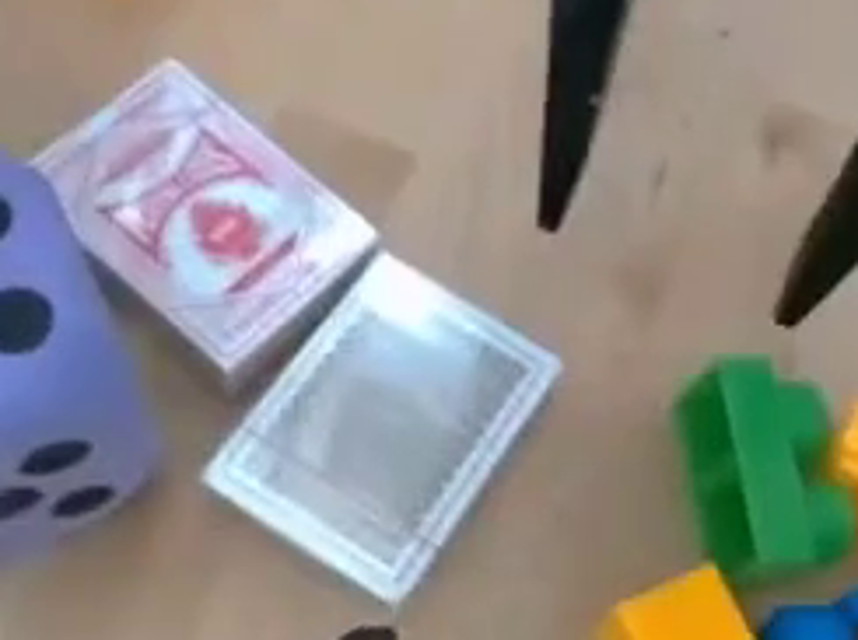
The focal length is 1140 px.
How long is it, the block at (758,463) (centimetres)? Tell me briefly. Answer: About 6.7 centimetres, I think.
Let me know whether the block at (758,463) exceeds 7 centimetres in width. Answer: No
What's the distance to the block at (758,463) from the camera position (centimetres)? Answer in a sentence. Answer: Its depth is about 32.6 centimetres.
